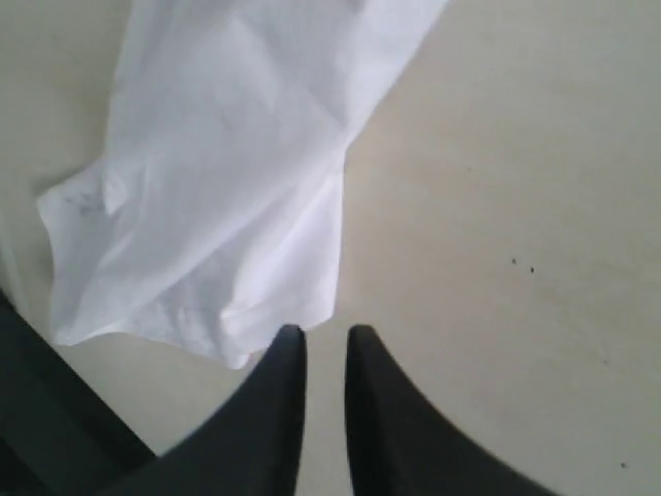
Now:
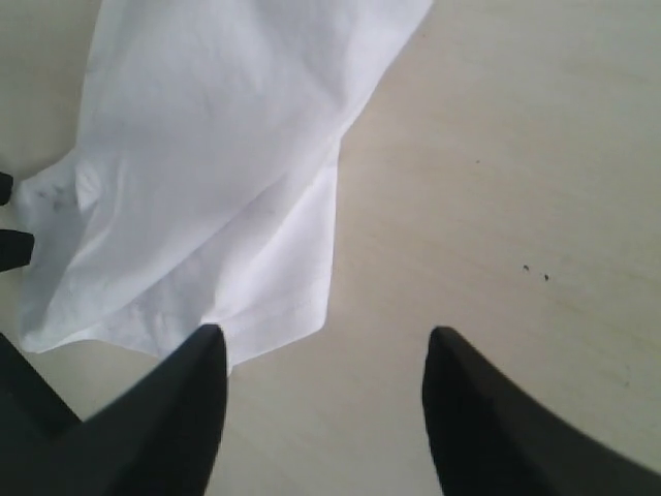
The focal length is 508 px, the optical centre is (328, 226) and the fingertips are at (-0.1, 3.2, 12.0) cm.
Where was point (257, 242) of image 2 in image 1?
[271, 242]
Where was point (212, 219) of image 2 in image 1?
[229, 223]
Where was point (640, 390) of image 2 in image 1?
[617, 366]
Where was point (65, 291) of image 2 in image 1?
[94, 290]
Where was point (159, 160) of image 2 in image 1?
[180, 171]
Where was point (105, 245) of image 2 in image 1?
[131, 246]
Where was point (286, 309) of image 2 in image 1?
[297, 303]
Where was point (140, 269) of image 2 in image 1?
[164, 268]
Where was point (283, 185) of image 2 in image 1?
[293, 193]
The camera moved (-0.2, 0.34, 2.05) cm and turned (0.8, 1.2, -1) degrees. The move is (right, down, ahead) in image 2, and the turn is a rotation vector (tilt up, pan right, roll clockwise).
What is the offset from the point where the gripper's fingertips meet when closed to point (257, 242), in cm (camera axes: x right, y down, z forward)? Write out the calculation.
Match in image 1: (271, 242)
Lens distortion: small
Corrected for the turn = (271, 242) rotated by (-0.8, -1.2, 1) degrees = (260, 248)
Parallax in y = 248 - 242 = 6 px, too small to triangulate
Estimated depth ≈ 21.7 cm
Right of the camera = (x - centre x) * depth / focal length = (257 - 328) * 21.7 / 508 = -3.0 cm
Down from the camera = (y - centre y) * depth / focal length = (242 - 226) * 21.7 / 508 = 0.7 cm
Offset = (right, down, depth) - fingertips = (-3.0, 0.7, 21.7) - (-0.1, 3.2, 12.0) = (-2.9, -2.5, 9.7) cm
Between the fingers? no
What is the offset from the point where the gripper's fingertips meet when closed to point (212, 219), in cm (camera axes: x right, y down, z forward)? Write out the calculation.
Match in image 1: (229, 223)
Lens distortion: small
Corrected for the turn = (229, 223) rotated by (-0.8, -1.2, 1) degrees = (218, 228)
Parallax in y = 228 - 219 = 9 px, too small to triangulate
Estimated depth ≈ 22.1 cm
Right of the camera = (x - centre x) * depth / focal length = (212 - 328) * 22.1 / 508 = -5.0 cm
Down from the camera = (y - centre y) * depth / focal length = (219 - 226) * 22.1 / 508 = -0.3 cm
Offset = (right, down, depth) - fingertips = (-5.0, -0.3, 22.1) - (-0.1, 3.2, 12.0) = (-4.9, -3.5, 10.1) cm
Between the fingers? no
